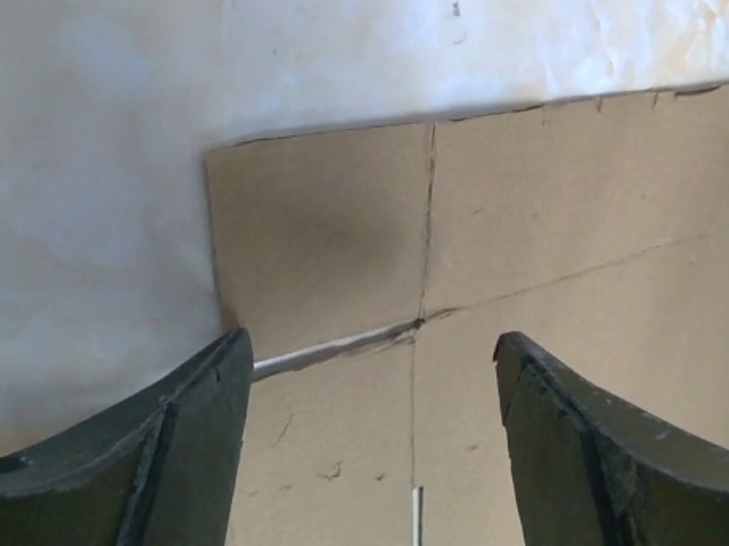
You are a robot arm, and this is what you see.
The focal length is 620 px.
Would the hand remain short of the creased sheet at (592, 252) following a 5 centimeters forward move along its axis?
Yes
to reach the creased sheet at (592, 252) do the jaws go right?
Yes
